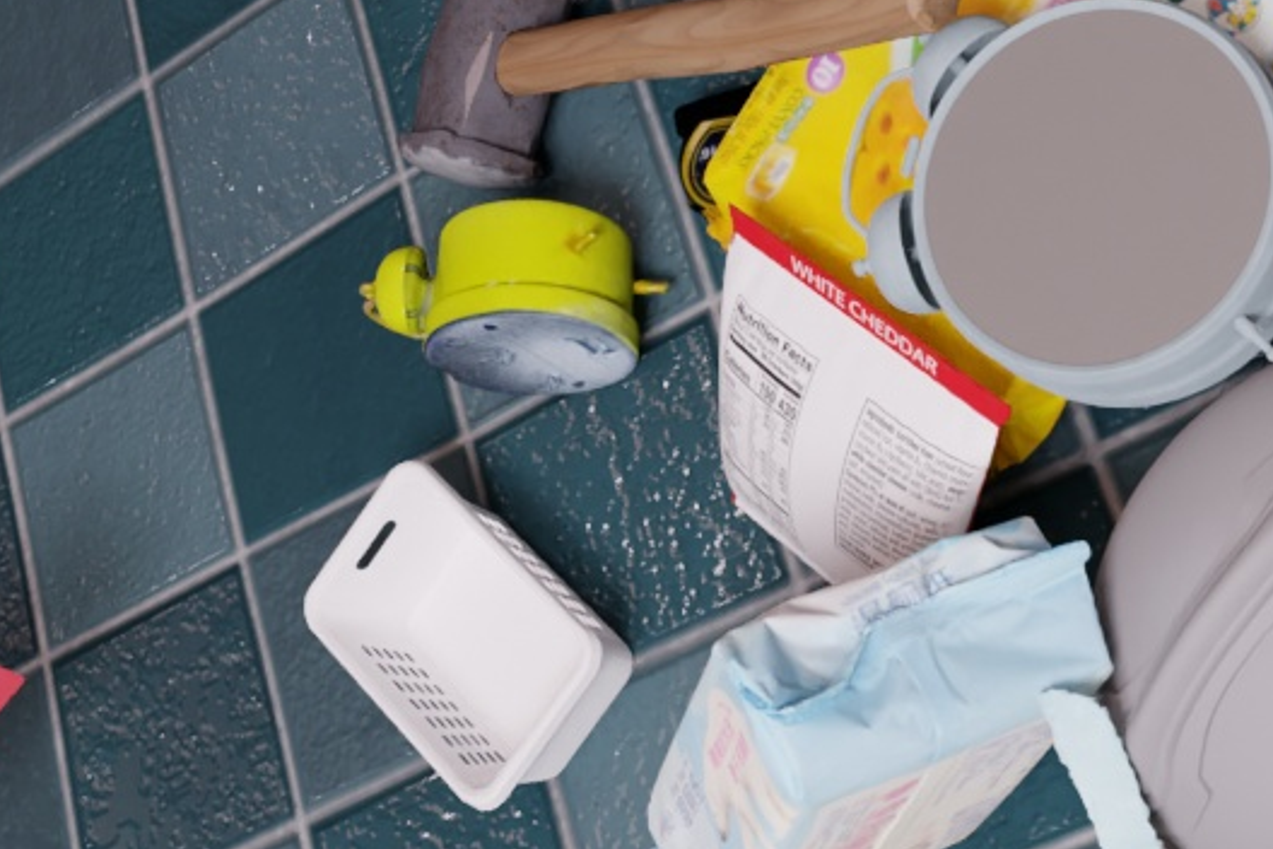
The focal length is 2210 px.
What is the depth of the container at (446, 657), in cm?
85.7
